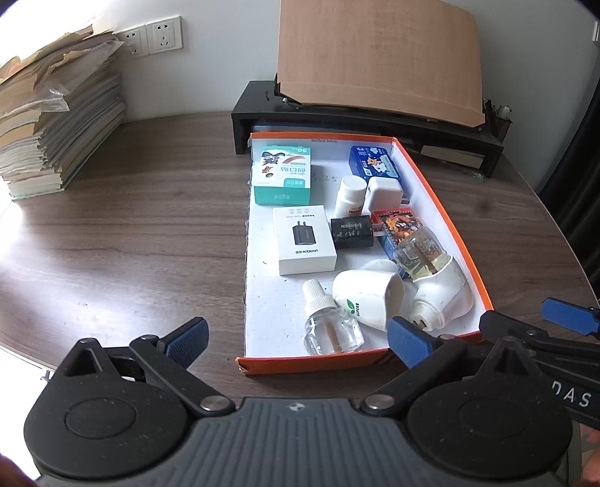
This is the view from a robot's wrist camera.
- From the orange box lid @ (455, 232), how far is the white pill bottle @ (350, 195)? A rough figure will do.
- ~0.12 meters
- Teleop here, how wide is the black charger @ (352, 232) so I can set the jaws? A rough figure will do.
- It's about 0.04 meters across.
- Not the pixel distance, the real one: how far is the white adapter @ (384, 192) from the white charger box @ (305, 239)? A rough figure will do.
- roughly 0.12 meters
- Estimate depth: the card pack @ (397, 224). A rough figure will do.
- Depth: 0.31 meters.
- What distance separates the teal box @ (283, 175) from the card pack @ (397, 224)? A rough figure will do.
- Approximately 0.15 meters.
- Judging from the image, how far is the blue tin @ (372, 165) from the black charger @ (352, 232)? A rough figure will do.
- It comes to 0.13 meters.
